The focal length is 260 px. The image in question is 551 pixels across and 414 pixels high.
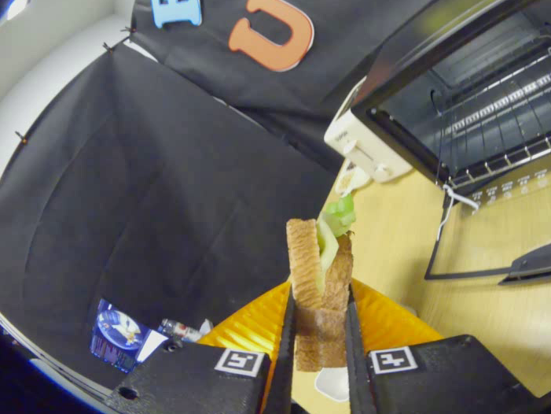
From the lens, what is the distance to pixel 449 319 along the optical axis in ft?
0.603

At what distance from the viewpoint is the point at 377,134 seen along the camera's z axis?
249mm

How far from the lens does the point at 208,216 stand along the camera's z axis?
857 mm

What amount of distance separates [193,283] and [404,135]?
791 mm

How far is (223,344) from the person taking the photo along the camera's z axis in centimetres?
8.5

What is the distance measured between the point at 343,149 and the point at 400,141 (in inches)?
7.59

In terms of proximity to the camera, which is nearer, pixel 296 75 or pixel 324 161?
pixel 296 75

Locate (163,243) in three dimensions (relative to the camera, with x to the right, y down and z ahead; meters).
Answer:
(-0.376, 0.142, 0.793)

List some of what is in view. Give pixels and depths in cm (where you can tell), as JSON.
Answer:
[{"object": "white appliance", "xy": [361, 146], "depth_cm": 40.1}, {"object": "orange ridged plate", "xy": [388, 319], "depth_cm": 9.4}, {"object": "sandwich", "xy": [320, 280], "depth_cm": 12.2}, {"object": "toaster oven", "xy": [502, 76]}, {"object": "wooden table", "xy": [541, 319]}]

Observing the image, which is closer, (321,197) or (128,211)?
(128,211)

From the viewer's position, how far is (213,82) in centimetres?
95.6

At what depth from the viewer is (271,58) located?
2.389ft

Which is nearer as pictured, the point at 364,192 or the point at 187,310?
the point at 364,192

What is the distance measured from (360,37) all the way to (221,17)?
0.536 meters

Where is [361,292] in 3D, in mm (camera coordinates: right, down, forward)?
(43, 52, 123)

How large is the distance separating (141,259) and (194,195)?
1.028 ft

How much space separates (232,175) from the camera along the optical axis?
2.971 ft

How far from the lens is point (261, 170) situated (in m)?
0.939
